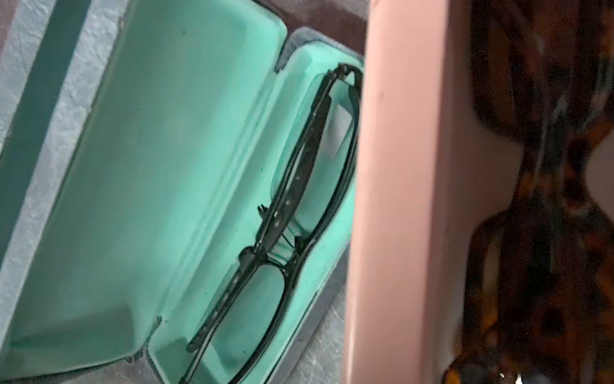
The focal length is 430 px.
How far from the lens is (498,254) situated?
0.13 m

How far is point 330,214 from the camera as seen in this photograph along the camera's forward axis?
0.581 ft

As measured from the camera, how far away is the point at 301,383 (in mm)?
183

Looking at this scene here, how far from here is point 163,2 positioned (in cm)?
13.5

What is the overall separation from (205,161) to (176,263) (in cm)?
4.8

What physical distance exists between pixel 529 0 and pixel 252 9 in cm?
9.4

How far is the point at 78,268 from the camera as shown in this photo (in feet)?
0.55

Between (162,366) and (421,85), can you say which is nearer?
(421,85)

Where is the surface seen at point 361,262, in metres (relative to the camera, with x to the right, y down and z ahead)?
(0.010, 0.012, 0.081)

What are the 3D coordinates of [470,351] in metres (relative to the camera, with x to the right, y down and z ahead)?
(0.051, 0.045, 0.132)

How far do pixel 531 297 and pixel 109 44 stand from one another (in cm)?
14.2

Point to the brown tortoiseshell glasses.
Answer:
(551, 217)

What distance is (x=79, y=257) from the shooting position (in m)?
0.17

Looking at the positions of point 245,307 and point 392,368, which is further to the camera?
point 245,307

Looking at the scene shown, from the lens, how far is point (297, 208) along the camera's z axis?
0.605ft

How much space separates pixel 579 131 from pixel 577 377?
0.07m

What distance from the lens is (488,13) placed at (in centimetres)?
13.8

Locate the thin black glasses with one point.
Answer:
[277,229]

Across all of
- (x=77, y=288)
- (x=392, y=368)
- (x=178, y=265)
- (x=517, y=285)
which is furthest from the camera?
(x=178, y=265)
